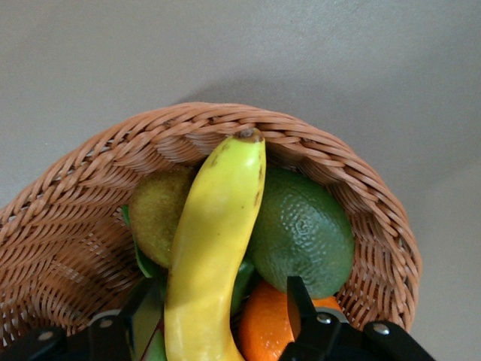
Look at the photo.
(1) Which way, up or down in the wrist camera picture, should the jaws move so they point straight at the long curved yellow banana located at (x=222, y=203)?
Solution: up
